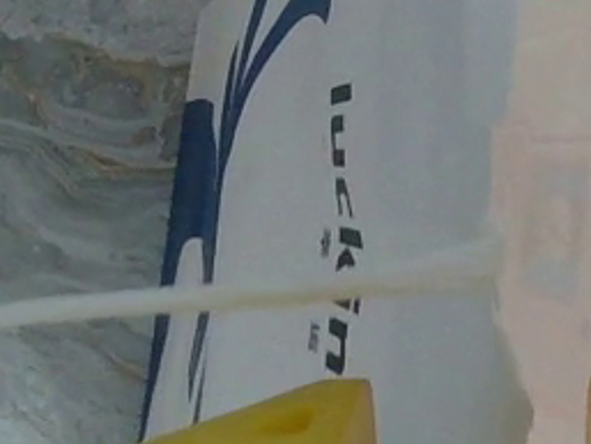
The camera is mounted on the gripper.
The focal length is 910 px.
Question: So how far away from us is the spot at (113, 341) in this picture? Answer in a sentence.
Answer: The spot at (113, 341) sits 37.3 centimeters from the camera.

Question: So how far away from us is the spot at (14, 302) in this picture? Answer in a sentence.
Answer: The spot at (14, 302) sits 36.3 centimeters from the camera.

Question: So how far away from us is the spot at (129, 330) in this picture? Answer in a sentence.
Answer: The spot at (129, 330) sits 37.4 centimeters from the camera.

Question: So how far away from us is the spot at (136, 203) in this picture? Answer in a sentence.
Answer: The spot at (136, 203) sits 37.1 centimeters from the camera.

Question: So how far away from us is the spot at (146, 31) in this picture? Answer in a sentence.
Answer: The spot at (146, 31) sits 36.7 centimeters from the camera.

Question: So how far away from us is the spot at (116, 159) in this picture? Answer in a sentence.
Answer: The spot at (116, 159) sits 36.8 centimeters from the camera.

